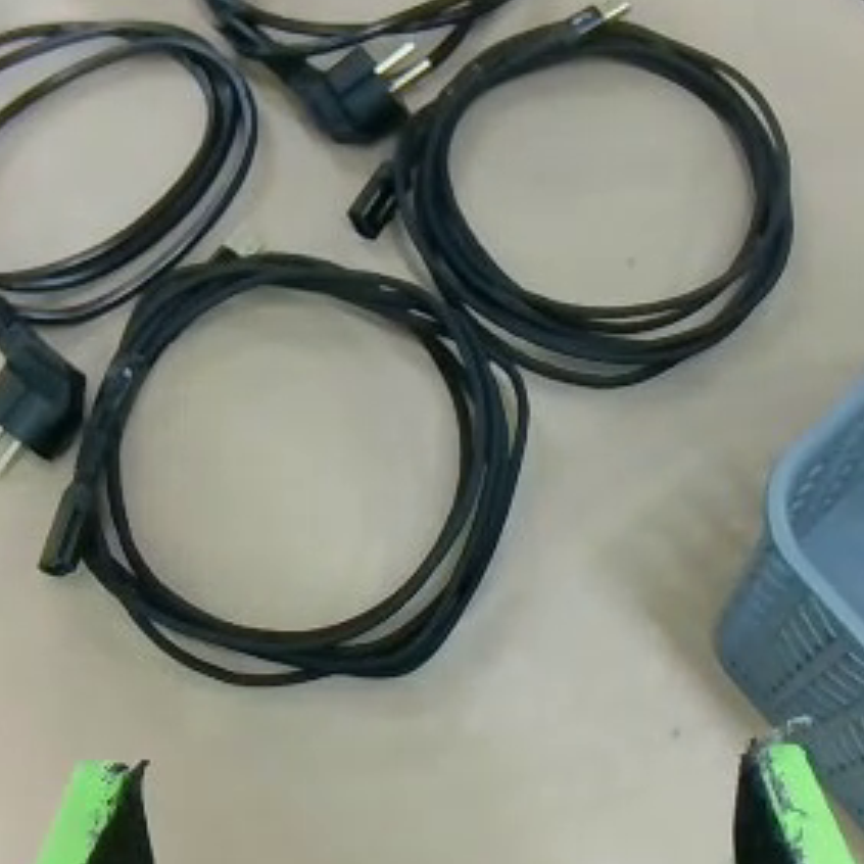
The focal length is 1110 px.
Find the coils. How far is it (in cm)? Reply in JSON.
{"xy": [292, 458], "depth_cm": 40.9}
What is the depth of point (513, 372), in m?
0.409
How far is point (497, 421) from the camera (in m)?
0.390
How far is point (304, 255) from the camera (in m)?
0.429
